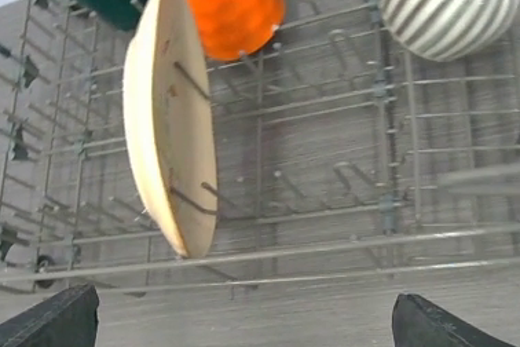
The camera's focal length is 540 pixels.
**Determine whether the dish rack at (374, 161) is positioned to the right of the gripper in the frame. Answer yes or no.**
yes

